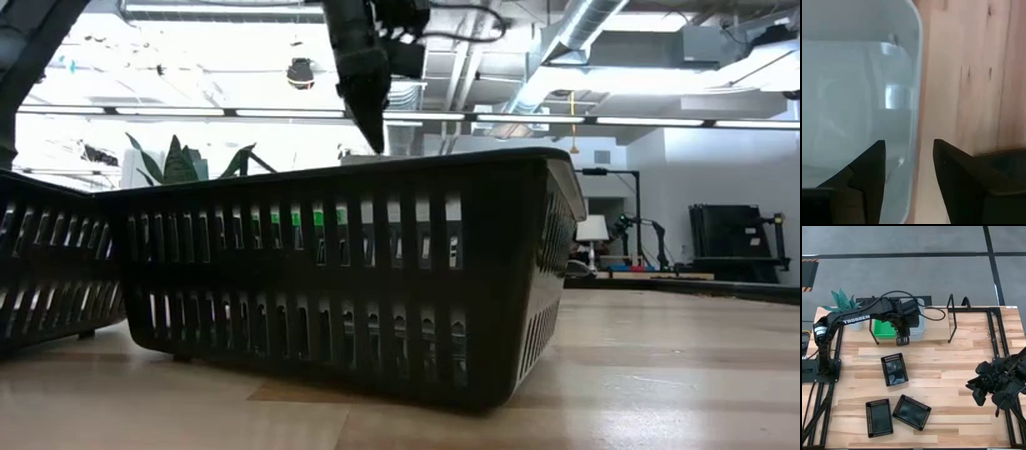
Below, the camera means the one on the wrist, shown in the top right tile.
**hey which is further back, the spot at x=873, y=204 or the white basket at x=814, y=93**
the white basket at x=814, y=93

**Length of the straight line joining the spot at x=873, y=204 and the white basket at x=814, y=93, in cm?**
24.7 cm

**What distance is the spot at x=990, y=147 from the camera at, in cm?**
28.0 cm

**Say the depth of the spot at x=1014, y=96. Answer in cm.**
27.5 cm

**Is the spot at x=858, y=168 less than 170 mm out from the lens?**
yes

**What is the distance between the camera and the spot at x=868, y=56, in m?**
0.270 m

